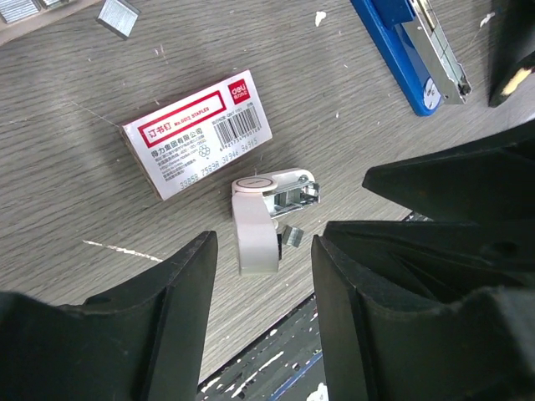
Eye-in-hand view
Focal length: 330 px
The scene depth at the tiny silvery scrap at 292,235 is 23.2 cm.
The scene depth at the wood-grain table at 75,192 is 14.4 cm.
The scene depth at the red-and-white staple box at 196,138 is 15.5 cm.
The scene depth at the stapler at 410,50 is 24.4 cm.
The distance from the stapler at 410,50 to the red-and-white staple box at 196,138 is 18.6 cm.
The physical length of the red-and-white staple box at 196,138 comes to roughly 6.8 cm.
The true width of the red-and-white staple box at 196,138 is 3.8 cm.
